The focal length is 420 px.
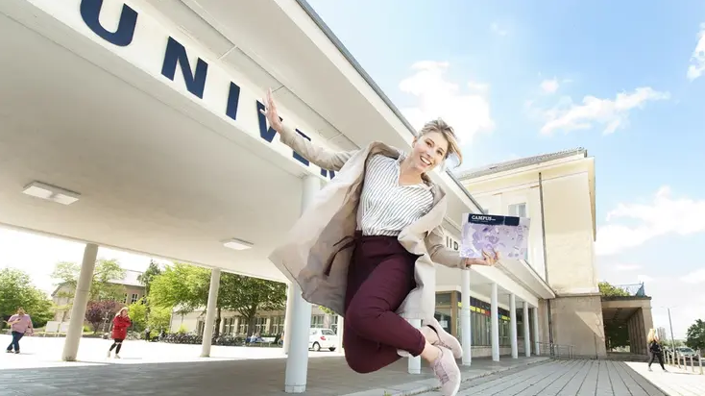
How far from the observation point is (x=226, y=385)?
7.71 metres

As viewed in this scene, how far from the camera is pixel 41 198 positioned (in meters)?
9.27

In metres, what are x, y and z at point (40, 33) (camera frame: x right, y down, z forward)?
(-2.99, -1.58, 4.07)

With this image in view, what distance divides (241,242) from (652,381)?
509 inches

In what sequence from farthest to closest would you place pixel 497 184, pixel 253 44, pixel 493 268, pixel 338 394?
pixel 497 184
pixel 493 268
pixel 338 394
pixel 253 44

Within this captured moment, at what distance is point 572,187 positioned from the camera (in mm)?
33041

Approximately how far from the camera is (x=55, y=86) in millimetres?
5257

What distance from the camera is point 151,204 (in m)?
9.54

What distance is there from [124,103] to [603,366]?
72.8 ft

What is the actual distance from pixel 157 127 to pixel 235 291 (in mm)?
28991

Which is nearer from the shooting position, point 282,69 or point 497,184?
point 282,69

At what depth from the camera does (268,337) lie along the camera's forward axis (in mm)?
37234

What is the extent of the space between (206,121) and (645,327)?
36542 millimetres

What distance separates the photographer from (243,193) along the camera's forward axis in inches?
351

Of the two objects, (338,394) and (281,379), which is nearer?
(338,394)

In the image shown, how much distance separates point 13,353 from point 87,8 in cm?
1409

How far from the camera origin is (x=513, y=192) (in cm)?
3600

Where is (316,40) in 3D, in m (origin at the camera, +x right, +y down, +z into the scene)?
(-0.48, -2.08, 5.61)

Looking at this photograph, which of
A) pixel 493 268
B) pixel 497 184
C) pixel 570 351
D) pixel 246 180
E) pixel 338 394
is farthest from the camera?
pixel 497 184

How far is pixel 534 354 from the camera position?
3016 centimetres

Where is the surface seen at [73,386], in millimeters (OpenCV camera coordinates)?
(-4422, 2989, 6720)

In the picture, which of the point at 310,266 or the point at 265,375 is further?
the point at 265,375

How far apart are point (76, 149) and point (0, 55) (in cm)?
254
